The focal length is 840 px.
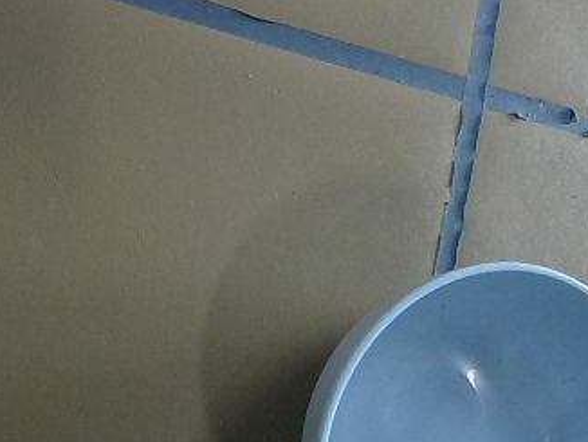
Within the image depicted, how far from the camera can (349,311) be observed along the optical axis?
0.32 metres

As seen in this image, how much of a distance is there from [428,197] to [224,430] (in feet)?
0.39

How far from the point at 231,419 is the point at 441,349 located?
8.1 centimetres

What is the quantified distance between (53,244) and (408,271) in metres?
0.14

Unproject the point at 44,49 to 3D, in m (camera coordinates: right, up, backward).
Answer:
(-0.085, 0.059, -0.280)

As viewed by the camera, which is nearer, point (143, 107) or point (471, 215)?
point (143, 107)

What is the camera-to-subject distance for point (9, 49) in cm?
27.6

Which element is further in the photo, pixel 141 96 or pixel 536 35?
pixel 536 35

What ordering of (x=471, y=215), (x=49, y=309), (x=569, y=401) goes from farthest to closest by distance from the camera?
(x=471, y=215)
(x=569, y=401)
(x=49, y=309)

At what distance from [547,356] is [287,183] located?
0.11 metres

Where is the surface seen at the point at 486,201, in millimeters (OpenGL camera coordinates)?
(77, 8, -342)

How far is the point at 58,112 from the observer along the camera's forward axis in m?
0.28

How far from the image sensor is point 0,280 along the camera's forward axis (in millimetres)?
275

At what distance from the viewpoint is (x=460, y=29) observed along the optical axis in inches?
13.34

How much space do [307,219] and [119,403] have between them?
0.308 ft

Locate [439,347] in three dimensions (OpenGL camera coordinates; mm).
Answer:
(53, -46, -316)

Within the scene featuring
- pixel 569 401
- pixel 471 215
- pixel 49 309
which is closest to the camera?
pixel 49 309

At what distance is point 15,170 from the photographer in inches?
10.89

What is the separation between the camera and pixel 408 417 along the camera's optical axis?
0.32m

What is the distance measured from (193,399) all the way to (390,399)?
0.07 meters

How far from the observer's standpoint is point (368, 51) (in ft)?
1.06

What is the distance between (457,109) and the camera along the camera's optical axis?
338mm

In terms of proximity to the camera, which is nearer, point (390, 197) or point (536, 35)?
point (390, 197)
